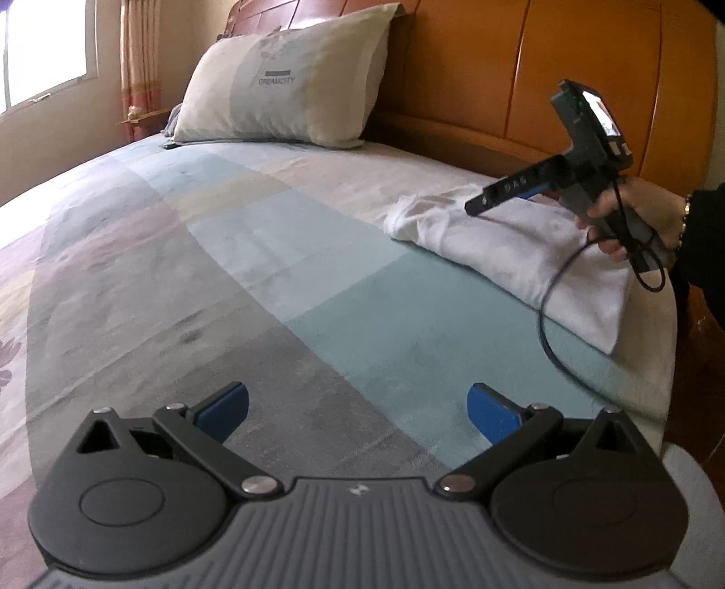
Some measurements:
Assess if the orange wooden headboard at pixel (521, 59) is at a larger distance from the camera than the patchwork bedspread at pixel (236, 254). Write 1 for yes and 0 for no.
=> 1
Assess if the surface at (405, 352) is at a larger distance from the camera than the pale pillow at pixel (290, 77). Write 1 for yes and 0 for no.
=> 0
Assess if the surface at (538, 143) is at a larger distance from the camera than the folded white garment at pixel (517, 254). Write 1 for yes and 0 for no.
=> 1
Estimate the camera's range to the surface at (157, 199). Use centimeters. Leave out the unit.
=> 48.5
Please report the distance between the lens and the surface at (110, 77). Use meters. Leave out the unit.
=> 1.381
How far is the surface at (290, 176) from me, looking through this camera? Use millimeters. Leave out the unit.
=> 536
